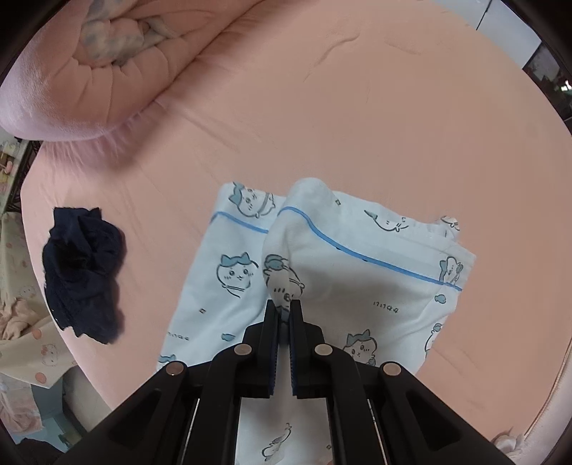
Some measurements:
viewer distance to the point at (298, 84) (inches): 7.2
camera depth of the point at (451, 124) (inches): 6.3
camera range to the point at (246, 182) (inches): 6.8
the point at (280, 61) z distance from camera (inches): 7.5
